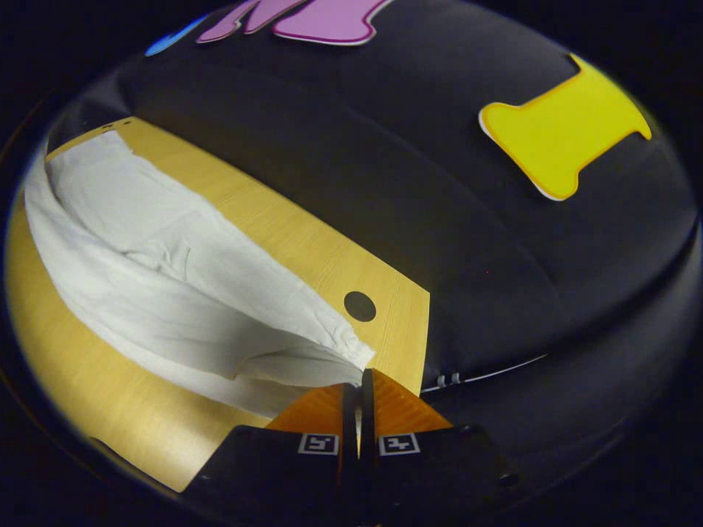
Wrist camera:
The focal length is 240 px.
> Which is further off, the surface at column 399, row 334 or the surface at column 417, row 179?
Looks like the surface at column 399, row 334.
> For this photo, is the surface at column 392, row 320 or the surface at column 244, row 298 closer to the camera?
The surface at column 244, row 298, by the look of it.
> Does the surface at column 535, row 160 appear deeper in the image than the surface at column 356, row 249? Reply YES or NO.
NO
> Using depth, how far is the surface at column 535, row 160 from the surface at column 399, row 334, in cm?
approx 33.5 centimeters
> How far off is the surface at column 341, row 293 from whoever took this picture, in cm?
Around 33.7 centimeters.
